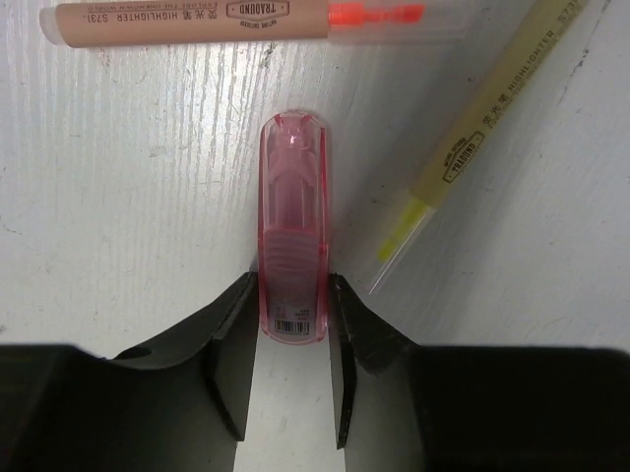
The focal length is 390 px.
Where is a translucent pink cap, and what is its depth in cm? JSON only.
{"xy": [293, 194], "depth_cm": 12.4}
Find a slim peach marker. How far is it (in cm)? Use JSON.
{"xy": [171, 22], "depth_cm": 10.8}
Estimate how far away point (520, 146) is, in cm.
12.5
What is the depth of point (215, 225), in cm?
14.1
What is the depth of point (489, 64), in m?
0.115
